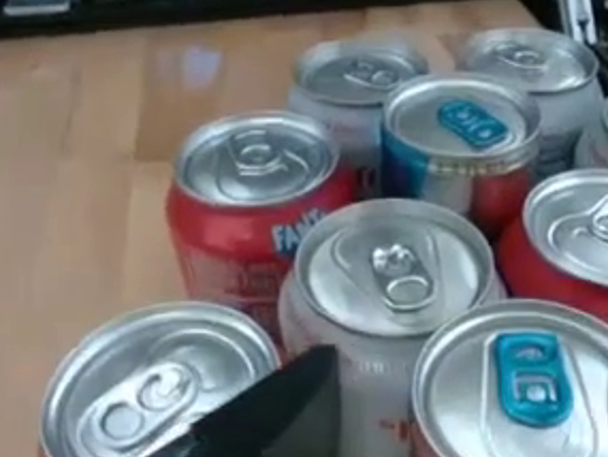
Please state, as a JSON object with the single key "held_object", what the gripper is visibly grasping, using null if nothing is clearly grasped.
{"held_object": null}
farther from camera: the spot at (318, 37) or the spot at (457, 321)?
the spot at (318, 37)
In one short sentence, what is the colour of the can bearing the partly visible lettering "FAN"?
The can is mainly red.
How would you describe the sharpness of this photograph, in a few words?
Somewhat soft and blurry
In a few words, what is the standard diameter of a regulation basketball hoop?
18 inches (about 46 cm)
